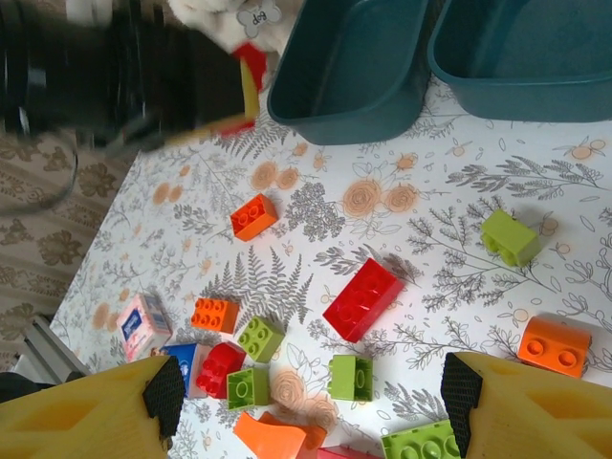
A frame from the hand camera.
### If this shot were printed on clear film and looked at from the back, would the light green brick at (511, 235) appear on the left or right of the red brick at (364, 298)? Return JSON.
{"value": "left"}

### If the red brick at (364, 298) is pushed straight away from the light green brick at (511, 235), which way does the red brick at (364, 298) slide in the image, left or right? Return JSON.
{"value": "left"}

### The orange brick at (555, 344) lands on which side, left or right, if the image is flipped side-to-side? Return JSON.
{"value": "left"}

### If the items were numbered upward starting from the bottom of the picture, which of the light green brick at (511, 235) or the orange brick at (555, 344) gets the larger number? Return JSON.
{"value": "the light green brick"}

